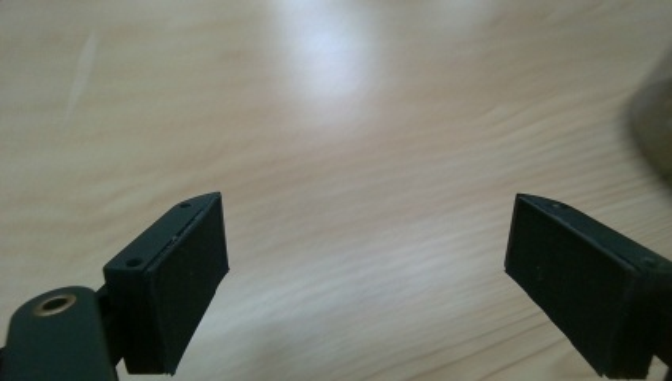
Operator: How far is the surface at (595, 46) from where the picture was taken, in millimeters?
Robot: 253 millimeters.
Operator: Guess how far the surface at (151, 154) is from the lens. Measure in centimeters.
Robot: 18.2 centimeters.
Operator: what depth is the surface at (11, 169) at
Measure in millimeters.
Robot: 174 millimeters.
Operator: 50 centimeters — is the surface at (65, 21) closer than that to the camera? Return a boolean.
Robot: True
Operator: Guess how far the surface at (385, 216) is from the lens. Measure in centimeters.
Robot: 16.5 centimeters.
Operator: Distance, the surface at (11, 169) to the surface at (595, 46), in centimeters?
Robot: 37.9 centimeters.
